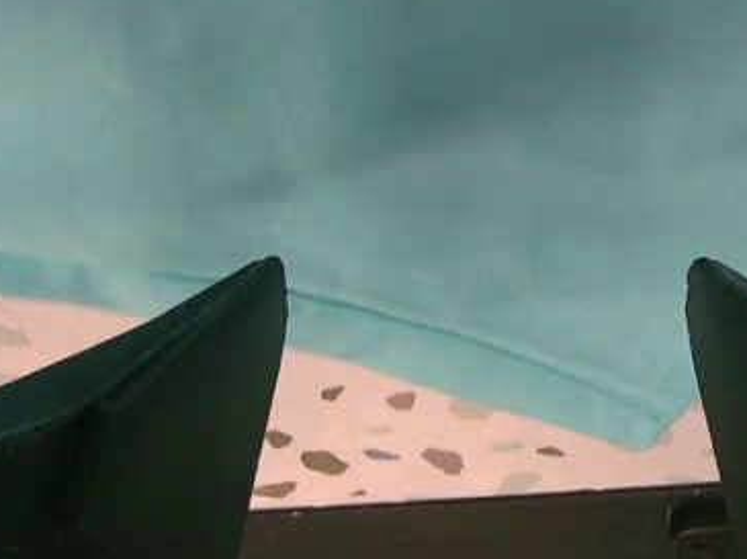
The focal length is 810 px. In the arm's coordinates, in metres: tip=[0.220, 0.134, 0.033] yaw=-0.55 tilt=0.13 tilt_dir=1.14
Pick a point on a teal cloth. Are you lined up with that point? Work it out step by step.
Teal cloth: at (488, 1)
Where the gripper would land: (488, 177)
Offset right in the picture ≈ 0.000 m
Offset up in the picture ≈ 0.044 m
Picture right, in the arm's axes = (cos(yaw), sin(yaw)) = (cos(-0.55), sin(-0.55)) = (0.853, -0.523)
Picture up, in the arm's axes = (-sin(yaw), cos(yaw)) = (0.523, 0.853)
Move = offset right × picture right + offset up × picture up = 0.000 × (0.853, -0.523) + 0.044 × (0.523, 0.853) = (0.023, 0.038) m
New position = tip + move = (0.220, 0.134) + (0.023, 0.038) = (0.243, 0.172) m
Distance to move = √(0.023² + 0.038²) = 0.044 m
Lined up (within 0.02 m)? 0.044 ≥ 0.02, so no
